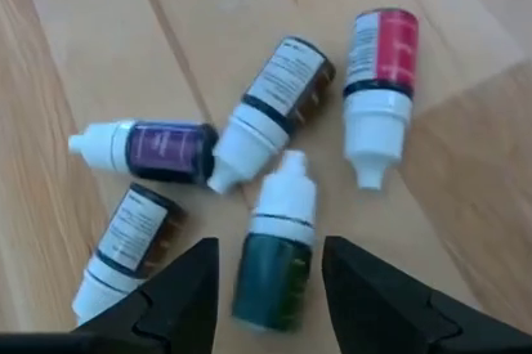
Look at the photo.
### fingertips to the purple-labelled bottle at pixel x=153, y=149, forward component along the gripper's pointing direction only? [m] Reply in plain English.
0.020 m or so.

### what correction lines the end effector up with the purple-labelled bottle at pixel x=153, y=149? horizontal and vertical
[m] Reply in plain English.
You'd go 0.034 m to the left and 0.024 m up.

### How far is the white cap at pixel x=378, y=108 displaced sideways from the gripper fingers? [m] Reply in plain English.
About 0.026 m to the right.

### Distance the end effector must still advance to come level with the white cap at pixel x=378, y=108? [m] Reply in plain English.
Looks like 0.010 m.

### Up-down offset from the TCP line to the white cap at pixel x=378, y=108, per the wrist camera? [m] Reply in plain English.
Around 0.037 m up, I think.

